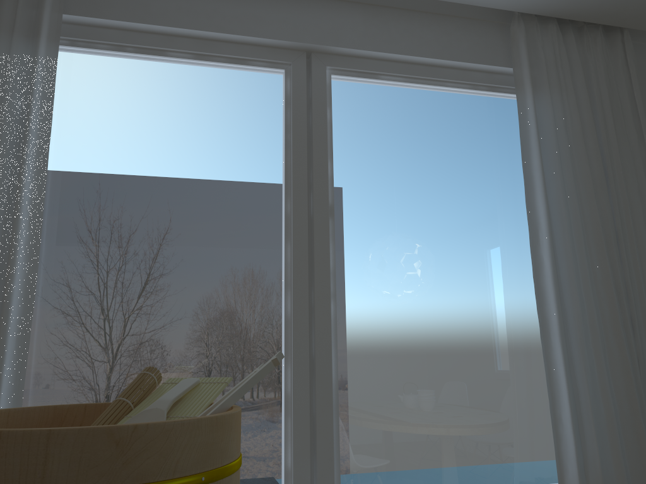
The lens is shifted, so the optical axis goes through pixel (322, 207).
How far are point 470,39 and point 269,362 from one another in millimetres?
2188

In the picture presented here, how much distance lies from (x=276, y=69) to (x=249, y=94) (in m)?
0.17

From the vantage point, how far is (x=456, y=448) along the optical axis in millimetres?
2202

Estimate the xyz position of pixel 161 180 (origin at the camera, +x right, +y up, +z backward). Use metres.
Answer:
(-0.63, 0.10, -2.20)

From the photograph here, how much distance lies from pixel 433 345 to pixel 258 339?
72 cm

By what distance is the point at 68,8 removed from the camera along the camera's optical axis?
2.19 metres

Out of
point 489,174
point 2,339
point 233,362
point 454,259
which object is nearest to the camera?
point 2,339

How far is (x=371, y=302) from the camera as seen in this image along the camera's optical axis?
7.45 feet

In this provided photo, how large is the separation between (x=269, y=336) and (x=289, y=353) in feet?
0.33

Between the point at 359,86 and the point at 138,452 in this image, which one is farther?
the point at 359,86

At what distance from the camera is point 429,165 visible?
2507 millimetres

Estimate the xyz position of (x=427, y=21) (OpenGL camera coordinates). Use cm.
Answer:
(49, 86, -260)

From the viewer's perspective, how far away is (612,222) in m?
2.43

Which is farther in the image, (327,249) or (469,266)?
(469,266)

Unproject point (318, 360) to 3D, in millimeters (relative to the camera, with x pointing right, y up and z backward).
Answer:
(-16, -587, -2127)

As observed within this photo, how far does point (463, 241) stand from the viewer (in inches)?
96.3

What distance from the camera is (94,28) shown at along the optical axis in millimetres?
2257

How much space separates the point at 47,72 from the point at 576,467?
8.10ft

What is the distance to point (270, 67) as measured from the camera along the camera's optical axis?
95.4 inches

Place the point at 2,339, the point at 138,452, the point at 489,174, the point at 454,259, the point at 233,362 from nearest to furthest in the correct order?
the point at 138,452 < the point at 2,339 < the point at 233,362 < the point at 454,259 < the point at 489,174

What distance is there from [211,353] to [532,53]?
1.99 meters

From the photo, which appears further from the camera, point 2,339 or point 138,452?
point 2,339

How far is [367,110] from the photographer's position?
250 centimetres
